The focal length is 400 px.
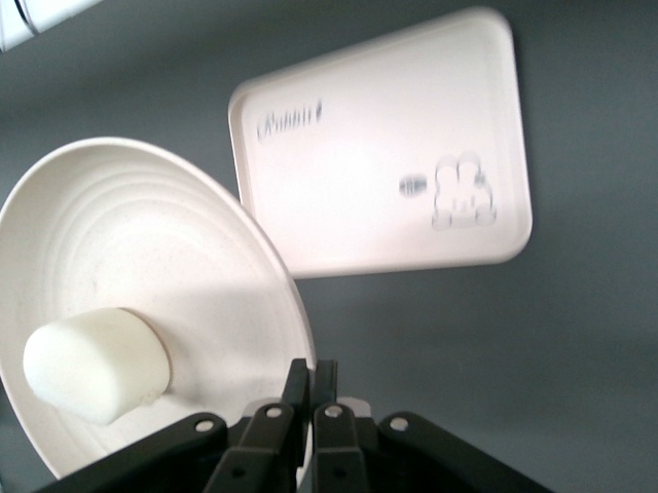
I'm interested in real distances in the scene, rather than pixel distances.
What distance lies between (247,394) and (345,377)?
280mm

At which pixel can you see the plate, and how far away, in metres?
(154, 241), 0.192 metres

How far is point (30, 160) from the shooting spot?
0.63 metres

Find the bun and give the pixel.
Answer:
(96, 365)

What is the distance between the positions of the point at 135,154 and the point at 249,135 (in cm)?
29.6

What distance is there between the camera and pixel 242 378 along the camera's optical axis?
0.19 meters

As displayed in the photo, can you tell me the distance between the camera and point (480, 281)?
1.241 ft

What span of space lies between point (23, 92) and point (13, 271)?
0.57m

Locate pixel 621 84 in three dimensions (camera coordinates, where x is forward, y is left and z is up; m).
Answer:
(0.315, -0.232, 0.131)

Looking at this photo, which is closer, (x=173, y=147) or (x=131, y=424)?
(x=131, y=424)

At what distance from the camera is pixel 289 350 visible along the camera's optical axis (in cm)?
17.1

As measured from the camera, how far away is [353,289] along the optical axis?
0.43 meters

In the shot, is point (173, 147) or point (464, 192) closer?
point (464, 192)

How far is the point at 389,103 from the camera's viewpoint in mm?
390

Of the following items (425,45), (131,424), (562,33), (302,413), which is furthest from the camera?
(425,45)

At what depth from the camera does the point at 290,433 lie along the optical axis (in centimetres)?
11.6

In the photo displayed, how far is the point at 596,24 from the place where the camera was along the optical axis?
1.039 feet

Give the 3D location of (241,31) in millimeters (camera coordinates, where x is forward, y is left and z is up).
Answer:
(448, 103, 246)

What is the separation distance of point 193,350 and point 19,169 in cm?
65.1
